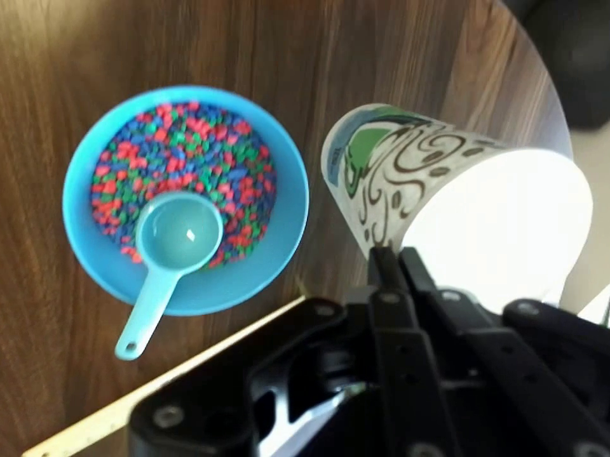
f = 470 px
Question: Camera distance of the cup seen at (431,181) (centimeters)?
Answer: ~17.4 cm.

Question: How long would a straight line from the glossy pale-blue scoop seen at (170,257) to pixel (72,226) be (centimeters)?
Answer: ~7.0 cm.

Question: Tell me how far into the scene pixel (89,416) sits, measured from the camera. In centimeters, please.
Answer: ~46.5 cm.

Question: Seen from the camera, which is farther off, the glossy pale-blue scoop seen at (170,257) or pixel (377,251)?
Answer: The glossy pale-blue scoop seen at (170,257).

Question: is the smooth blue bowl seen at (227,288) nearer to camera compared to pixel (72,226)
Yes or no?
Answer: No.

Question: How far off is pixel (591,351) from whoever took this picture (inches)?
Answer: ~4.1 in.

